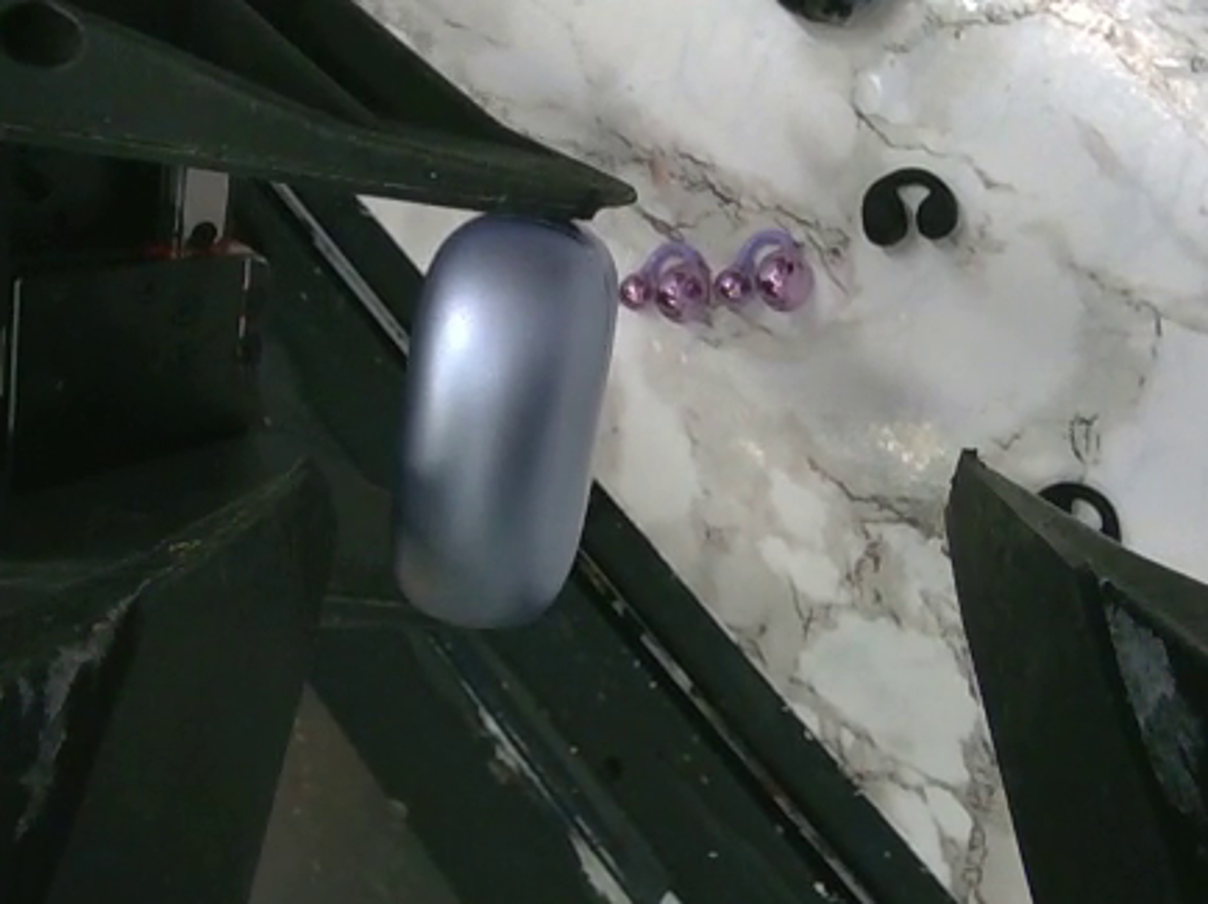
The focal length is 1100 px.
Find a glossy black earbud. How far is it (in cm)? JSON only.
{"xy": [880, 212], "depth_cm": 31.1}
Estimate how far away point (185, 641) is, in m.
0.104
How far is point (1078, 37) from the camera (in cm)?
29.5
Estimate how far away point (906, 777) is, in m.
0.322
